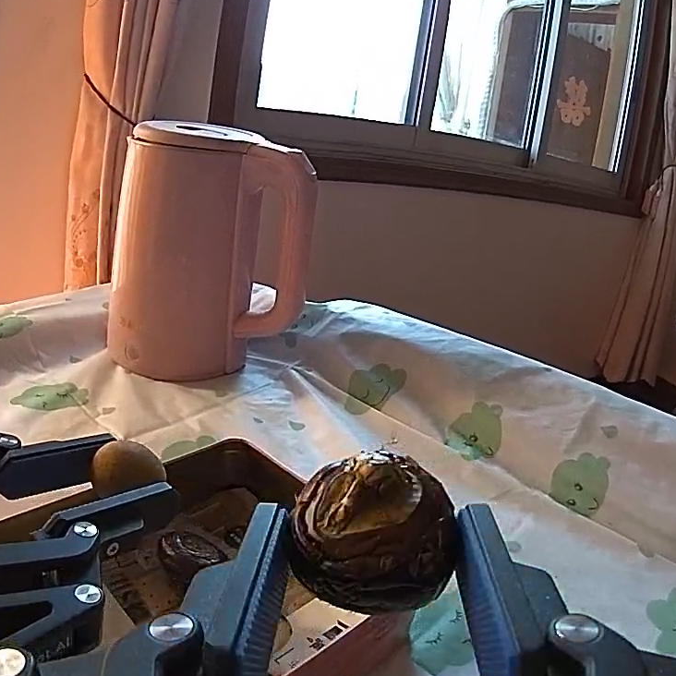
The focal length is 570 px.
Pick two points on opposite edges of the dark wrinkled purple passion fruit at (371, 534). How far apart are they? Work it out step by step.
Actual span ≈ 3.4 cm
Endpoints: (364, 452), (379, 614)
Span in pixels = √((379 - 364)² + (614 - 452)²) = 163 px
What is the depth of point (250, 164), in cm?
43.0
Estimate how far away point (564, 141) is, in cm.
189.7
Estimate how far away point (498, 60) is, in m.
1.59
